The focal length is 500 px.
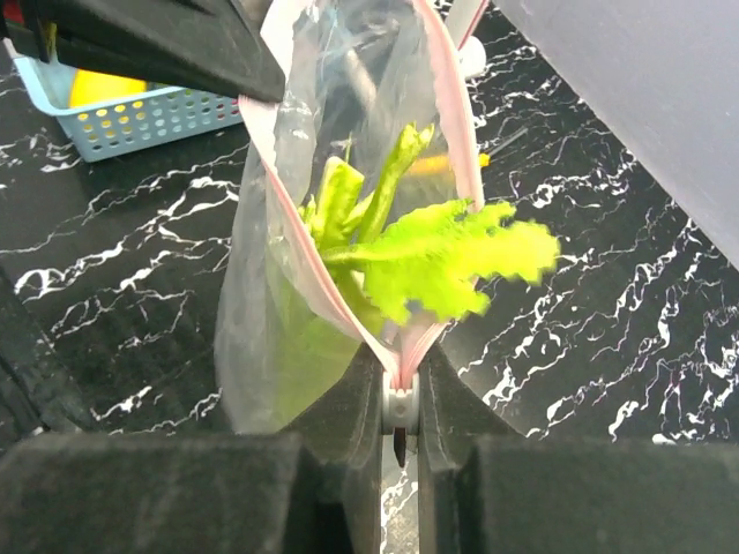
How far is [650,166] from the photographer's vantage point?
2.196 ft

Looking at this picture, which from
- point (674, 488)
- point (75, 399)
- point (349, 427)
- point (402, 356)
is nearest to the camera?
point (674, 488)

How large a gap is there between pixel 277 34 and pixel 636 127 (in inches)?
24.46

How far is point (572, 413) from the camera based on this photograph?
0.504 m

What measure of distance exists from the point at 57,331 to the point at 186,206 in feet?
0.519

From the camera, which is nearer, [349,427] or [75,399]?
[349,427]

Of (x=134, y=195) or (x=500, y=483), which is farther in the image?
(x=134, y=195)

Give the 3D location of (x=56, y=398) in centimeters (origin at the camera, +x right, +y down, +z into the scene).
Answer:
(-25.3, 9.9, 42.1)

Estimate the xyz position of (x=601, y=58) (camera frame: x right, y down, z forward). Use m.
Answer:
(0.314, -0.297, 0.655)

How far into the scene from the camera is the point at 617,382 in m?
0.529

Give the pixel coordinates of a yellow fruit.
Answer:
[103, 85]

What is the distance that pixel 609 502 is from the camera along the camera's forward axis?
0.030 metres

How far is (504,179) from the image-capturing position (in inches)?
23.89

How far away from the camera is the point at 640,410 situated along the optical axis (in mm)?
522

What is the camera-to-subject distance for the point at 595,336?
0.547 meters

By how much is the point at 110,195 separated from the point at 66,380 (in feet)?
0.577

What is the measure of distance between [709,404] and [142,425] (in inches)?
23.26

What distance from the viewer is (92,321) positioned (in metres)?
0.448
